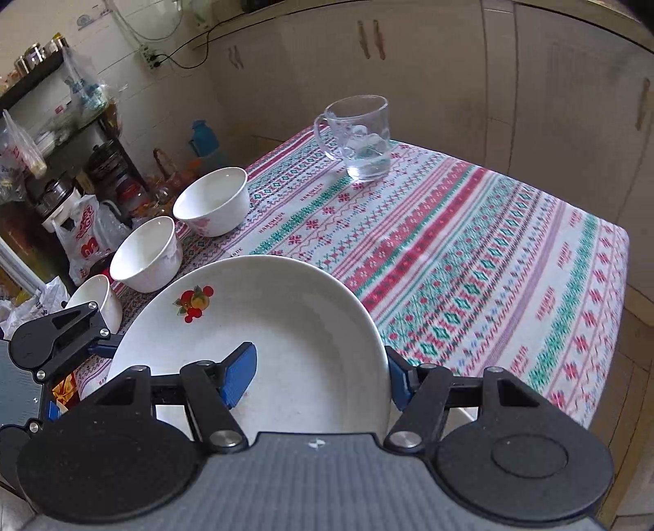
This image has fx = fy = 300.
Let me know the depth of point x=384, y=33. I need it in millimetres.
About 681 millimetres
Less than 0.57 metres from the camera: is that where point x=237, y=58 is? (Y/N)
N
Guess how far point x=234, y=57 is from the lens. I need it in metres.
About 1.218 metres
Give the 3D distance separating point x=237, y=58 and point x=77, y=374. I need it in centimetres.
About 154.1 centimetres
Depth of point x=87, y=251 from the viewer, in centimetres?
About 107.0 centimetres
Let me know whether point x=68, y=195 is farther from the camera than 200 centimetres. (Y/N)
N
